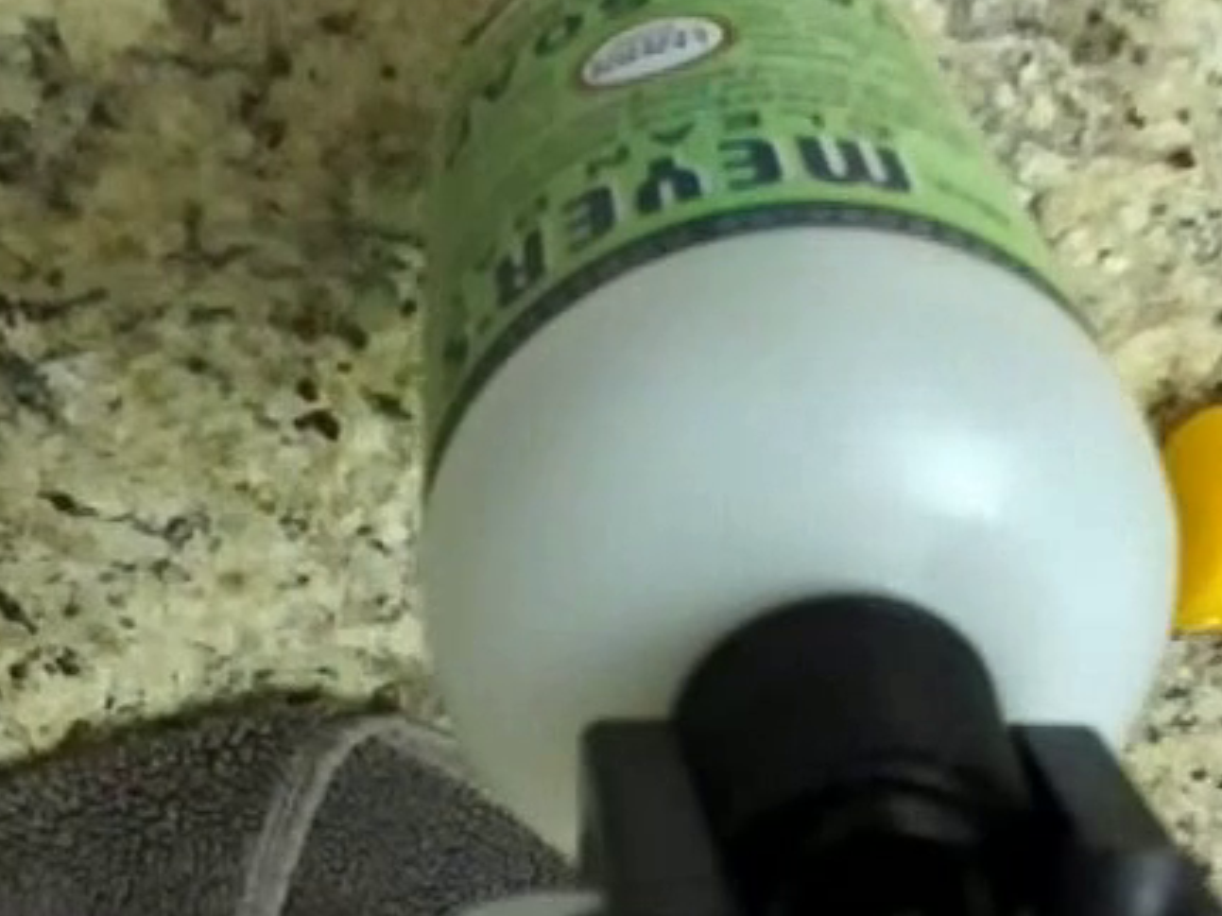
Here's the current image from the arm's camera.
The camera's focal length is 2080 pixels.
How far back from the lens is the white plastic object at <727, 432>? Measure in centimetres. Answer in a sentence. It's about 16.9 cm away.
